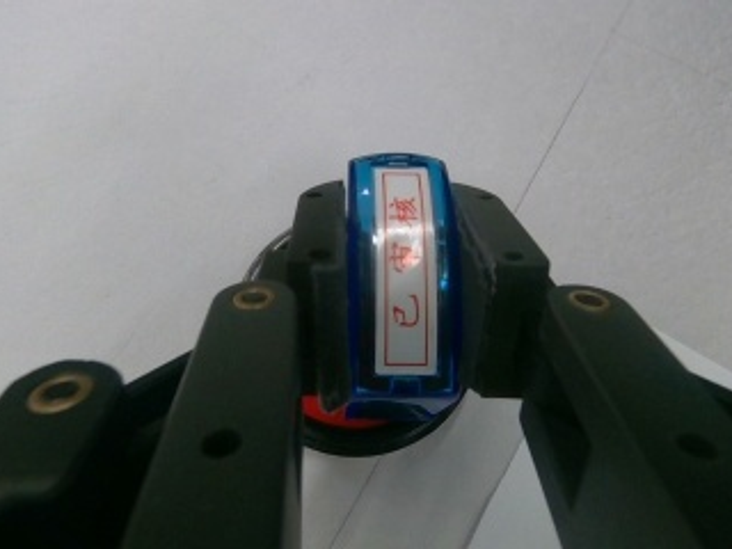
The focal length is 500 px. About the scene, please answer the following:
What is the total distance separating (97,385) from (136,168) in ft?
0.389

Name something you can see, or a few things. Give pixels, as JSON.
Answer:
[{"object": "blue stamp", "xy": [401, 245]}]

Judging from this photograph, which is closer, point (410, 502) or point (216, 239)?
point (410, 502)

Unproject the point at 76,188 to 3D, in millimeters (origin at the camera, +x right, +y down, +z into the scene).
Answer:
(-94, -28, 159)

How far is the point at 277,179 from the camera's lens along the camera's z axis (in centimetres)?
16.3

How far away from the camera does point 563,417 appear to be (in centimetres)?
7.7

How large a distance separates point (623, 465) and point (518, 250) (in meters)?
0.040

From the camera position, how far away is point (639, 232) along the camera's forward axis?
6.42 inches

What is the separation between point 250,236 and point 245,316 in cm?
8.6

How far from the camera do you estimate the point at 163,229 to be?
0.511 ft

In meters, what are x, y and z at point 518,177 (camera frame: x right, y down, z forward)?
(0.051, -0.033, 0.167)

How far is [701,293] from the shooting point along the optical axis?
0.517ft

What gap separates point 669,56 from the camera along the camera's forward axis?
186 mm

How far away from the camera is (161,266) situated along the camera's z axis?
0.499ft

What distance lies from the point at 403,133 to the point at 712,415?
0.133 metres

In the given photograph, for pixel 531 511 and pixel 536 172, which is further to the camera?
pixel 536 172

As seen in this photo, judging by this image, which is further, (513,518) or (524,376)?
(513,518)

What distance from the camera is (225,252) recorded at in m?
0.154
